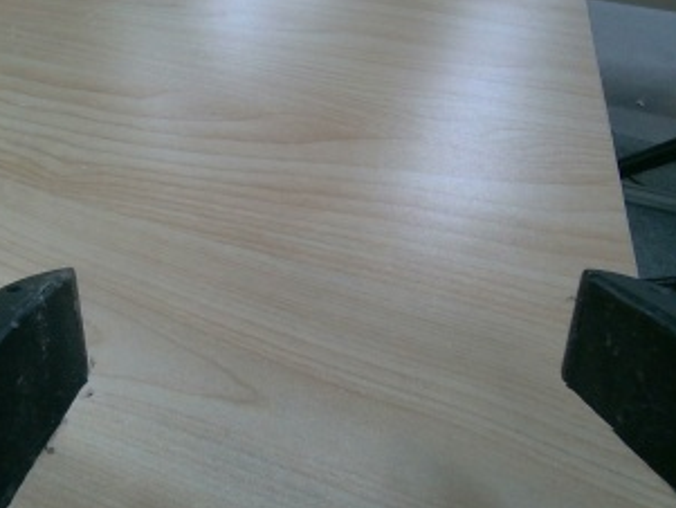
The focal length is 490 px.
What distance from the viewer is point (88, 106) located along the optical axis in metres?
0.21

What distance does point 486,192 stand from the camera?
19.5 cm

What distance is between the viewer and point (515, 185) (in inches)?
7.86

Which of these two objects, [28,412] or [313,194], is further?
[313,194]

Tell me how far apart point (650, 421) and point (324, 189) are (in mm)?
131

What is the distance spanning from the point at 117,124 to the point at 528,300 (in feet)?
0.58

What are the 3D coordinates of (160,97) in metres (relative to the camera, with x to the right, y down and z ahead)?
(-0.083, -0.073, 0.221)

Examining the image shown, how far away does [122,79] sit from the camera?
23.0 centimetres

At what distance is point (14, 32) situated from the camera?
10.03 inches

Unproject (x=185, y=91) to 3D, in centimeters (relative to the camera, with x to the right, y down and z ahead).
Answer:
(-7.3, -7.8, 22.7)

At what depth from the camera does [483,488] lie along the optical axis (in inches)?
4.68

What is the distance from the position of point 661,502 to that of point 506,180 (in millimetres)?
118

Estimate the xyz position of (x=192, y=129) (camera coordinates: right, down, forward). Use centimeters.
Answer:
(-6.3, -5.4, 20.6)

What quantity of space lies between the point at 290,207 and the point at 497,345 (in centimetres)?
8.3

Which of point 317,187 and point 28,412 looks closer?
point 28,412

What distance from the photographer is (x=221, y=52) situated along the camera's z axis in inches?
10.14

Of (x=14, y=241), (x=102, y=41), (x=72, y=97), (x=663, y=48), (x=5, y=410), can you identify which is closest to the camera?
(x=5, y=410)

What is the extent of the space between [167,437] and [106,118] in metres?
0.15

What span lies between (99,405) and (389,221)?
0.364 feet

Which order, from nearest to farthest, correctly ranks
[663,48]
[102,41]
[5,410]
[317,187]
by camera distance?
1. [5,410]
2. [317,187]
3. [102,41]
4. [663,48]

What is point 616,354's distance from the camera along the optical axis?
0.08 m

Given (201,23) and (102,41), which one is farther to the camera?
(201,23)

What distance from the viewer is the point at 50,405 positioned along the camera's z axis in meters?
0.07
